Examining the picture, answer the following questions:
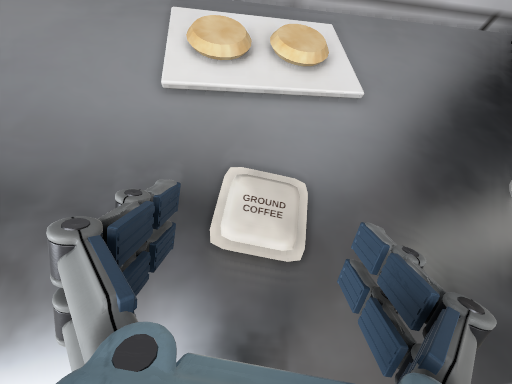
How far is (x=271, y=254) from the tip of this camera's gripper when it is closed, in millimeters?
73

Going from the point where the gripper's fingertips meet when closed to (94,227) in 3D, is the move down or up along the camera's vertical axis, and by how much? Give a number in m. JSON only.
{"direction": "up", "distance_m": 0.017}

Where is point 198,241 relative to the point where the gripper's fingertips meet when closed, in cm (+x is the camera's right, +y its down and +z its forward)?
(-6.1, 1.9, 7.2)

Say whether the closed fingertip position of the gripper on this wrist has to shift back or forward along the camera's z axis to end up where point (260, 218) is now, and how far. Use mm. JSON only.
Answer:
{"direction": "forward", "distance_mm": 73}

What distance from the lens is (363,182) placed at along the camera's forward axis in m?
0.280

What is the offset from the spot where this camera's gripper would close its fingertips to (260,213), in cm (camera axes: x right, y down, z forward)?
(-0.1, -0.8, 7.5)

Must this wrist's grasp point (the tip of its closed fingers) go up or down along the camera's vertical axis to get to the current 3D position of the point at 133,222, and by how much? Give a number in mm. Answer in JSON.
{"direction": "up", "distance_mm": 17}

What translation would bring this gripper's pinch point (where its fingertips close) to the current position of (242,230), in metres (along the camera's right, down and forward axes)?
(-0.018, 0.007, 0.065)

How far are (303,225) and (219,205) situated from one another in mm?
88

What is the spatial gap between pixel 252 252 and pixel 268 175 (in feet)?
0.289

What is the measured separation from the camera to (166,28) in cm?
37.6

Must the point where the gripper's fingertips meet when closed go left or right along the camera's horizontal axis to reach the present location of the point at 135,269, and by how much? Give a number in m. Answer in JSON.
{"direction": "left", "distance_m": 0.060}

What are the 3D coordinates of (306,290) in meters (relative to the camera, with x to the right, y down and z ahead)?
(0.047, 0.092, 0.211)

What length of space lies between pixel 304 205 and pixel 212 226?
0.099m

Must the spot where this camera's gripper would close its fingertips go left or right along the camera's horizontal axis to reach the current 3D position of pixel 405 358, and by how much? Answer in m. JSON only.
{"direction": "right", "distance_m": 0.061}

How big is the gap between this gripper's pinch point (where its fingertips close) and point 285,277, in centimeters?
8.8

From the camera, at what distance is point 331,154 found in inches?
11.61

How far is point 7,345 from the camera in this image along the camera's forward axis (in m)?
0.164

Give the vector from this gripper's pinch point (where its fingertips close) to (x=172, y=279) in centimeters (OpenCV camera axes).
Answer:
(-7.9, 4.8, 5.3)

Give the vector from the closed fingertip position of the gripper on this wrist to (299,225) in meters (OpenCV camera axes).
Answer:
(0.039, 0.005, 0.084)
